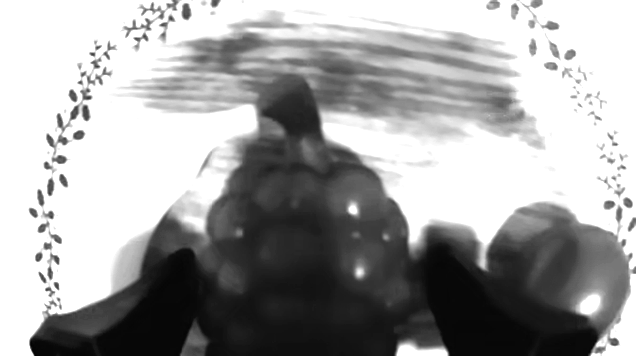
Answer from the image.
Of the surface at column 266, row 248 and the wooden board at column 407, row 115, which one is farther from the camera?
the wooden board at column 407, row 115
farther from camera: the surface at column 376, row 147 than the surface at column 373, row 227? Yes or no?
yes
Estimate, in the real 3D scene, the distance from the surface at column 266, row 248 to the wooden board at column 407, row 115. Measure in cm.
7.4 centimeters
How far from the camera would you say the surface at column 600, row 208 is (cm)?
12.2 centimeters
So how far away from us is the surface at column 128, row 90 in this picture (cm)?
13.2 centimeters
